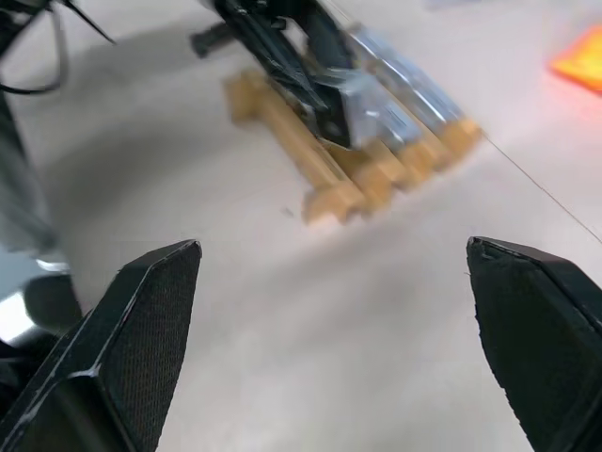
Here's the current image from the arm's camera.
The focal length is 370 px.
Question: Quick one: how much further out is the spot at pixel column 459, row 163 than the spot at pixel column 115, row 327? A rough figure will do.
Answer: ~29 centimeters

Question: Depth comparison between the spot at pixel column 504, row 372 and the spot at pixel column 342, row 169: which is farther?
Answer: the spot at pixel column 342, row 169

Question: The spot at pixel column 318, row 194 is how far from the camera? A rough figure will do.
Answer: ~31 centimeters

